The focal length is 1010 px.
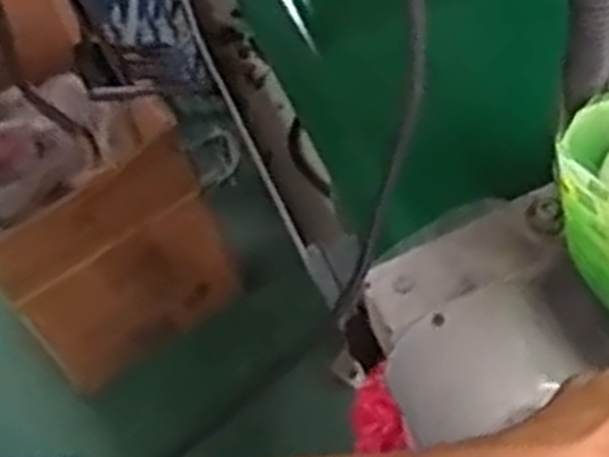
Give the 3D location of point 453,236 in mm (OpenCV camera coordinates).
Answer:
(79, 4, 529)

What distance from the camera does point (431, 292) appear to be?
51.8 centimetres

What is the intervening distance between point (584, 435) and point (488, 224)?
181mm

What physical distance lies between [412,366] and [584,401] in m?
0.144

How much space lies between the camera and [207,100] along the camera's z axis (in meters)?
1.653

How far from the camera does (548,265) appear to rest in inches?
20.43

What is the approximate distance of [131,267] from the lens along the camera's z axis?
3.978 feet

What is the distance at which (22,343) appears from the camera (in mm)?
1455

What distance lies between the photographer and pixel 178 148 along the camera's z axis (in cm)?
115.3

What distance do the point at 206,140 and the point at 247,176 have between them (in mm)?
102

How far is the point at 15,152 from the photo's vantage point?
133.2 centimetres

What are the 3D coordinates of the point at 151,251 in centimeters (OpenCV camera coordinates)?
(-17.8, 2.7, 121.2)

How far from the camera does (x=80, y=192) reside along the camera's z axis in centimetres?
109.6

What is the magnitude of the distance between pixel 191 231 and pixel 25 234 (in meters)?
0.218

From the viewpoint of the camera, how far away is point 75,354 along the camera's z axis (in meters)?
1.267

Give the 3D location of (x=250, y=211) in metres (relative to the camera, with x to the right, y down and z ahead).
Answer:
(-0.080, -0.025, 1.538)

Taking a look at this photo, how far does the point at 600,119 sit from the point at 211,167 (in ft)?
3.905

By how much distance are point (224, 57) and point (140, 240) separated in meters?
0.237
